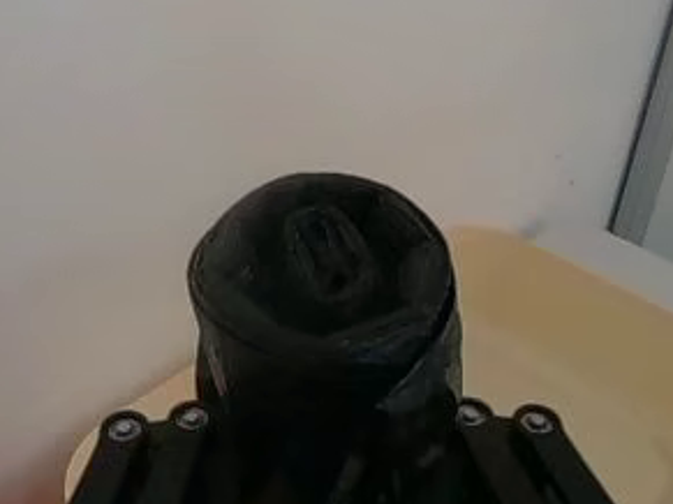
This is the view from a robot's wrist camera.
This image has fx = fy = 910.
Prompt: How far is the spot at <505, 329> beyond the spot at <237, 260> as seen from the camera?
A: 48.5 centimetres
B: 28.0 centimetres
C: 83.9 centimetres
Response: A

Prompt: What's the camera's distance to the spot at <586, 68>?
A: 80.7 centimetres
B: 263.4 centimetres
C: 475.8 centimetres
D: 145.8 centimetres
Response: A

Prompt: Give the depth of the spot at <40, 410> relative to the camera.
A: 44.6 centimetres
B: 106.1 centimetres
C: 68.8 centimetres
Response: A

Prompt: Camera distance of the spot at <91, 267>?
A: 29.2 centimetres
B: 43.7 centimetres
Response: B

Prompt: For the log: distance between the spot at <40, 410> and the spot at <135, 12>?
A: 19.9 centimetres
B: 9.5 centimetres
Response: A

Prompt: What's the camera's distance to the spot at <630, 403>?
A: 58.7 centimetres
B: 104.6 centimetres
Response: A

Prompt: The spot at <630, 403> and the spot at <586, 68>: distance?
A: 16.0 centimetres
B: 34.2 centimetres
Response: B

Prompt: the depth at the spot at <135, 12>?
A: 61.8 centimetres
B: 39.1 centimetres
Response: B

